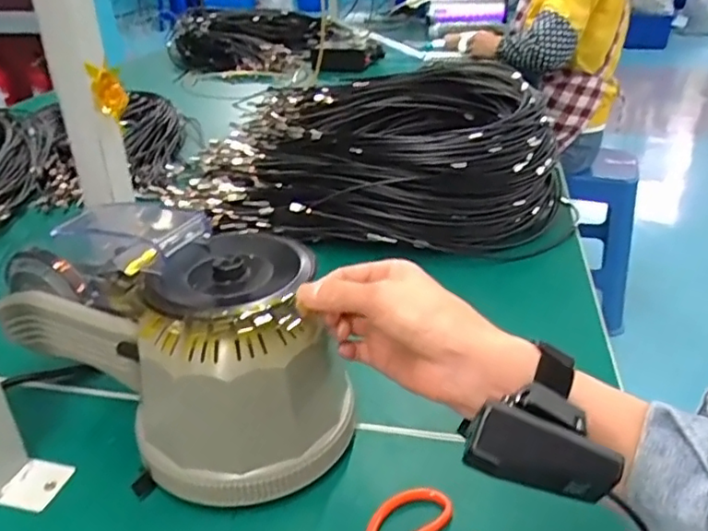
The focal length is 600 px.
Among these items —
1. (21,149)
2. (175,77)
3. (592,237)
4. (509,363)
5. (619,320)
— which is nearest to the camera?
(509,363)

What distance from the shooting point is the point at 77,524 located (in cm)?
40.4

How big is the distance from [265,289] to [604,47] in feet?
4.833

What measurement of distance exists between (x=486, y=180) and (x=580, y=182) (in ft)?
3.698

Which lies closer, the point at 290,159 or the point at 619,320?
the point at 290,159

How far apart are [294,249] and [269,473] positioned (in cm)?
15.4

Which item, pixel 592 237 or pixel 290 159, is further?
pixel 592 237

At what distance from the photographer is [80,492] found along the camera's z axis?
16.73 inches

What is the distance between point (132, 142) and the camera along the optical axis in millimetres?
996

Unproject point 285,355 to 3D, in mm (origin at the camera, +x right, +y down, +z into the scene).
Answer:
(-44, 58, 386)

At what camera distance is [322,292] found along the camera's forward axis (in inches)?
14.23

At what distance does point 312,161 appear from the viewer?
755mm

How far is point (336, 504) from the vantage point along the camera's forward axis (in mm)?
421

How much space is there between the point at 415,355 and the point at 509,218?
0.445 m

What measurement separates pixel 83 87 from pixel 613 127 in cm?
159.3

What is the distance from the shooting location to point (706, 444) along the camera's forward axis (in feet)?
0.983

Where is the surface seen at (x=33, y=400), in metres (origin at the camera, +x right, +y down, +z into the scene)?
(-0.270, 0.114, 0.506)

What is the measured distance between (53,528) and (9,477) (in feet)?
0.175

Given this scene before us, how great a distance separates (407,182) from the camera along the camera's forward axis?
709 millimetres

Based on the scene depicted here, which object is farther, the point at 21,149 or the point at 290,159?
the point at 21,149

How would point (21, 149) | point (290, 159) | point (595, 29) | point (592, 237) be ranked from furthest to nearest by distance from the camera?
1. point (592, 237)
2. point (595, 29)
3. point (21, 149)
4. point (290, 159)

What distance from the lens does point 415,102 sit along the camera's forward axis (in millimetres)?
930

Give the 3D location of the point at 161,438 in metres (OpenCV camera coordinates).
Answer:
(-0.136, 0.122, 0.425)
